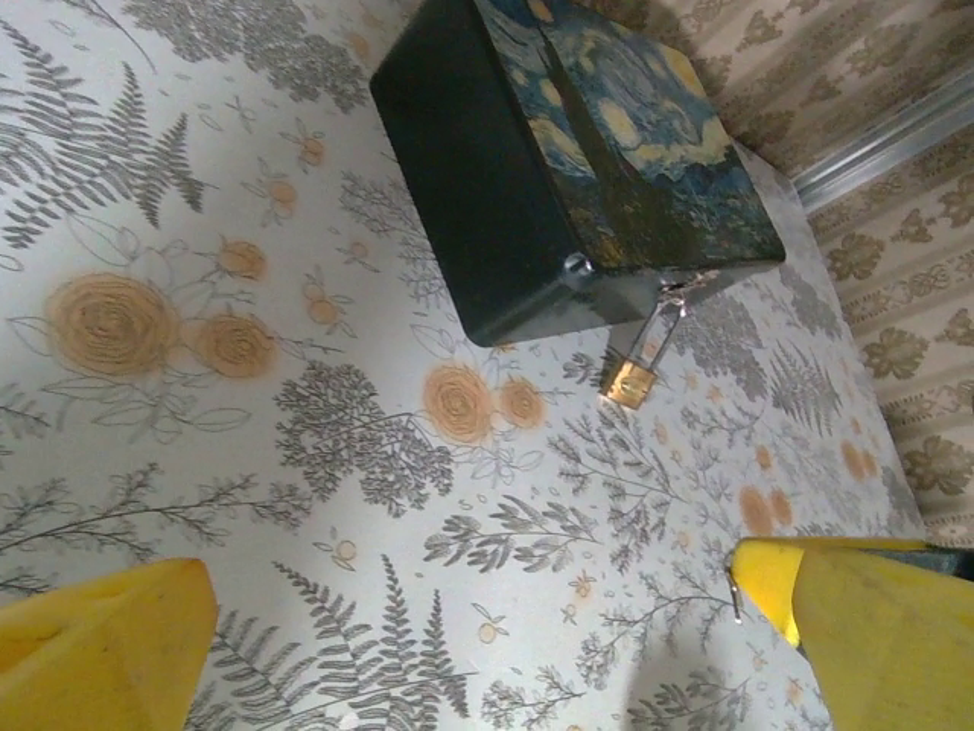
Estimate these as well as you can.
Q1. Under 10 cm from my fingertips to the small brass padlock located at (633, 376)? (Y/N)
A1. N.

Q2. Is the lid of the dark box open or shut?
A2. The lid of the dark box is shut.

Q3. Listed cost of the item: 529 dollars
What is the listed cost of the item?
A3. 529 dollars

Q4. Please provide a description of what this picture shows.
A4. The picture shows a dark box with a swirling night-sky painting on its lid and a brass padlock hanging from its front, resting on a floral-patterned surface with two yellow gripper fingers in the foreground.

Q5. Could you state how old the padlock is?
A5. Its age cannot be determined from the photo.

